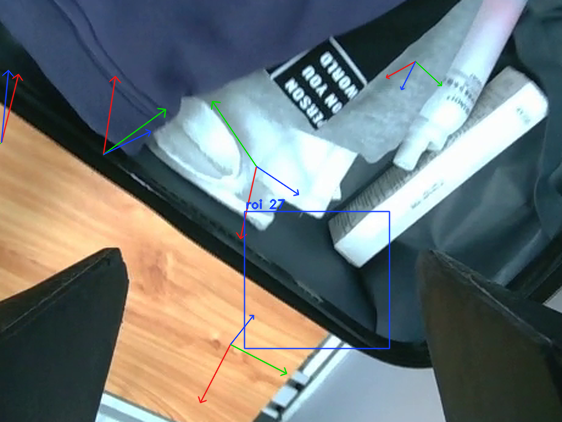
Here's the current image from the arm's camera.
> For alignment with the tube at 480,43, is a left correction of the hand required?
no
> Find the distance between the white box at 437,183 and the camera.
roughly 34.4 cm
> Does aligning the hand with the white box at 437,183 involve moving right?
yes
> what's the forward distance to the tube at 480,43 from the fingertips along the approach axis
roughly 19.1 cm
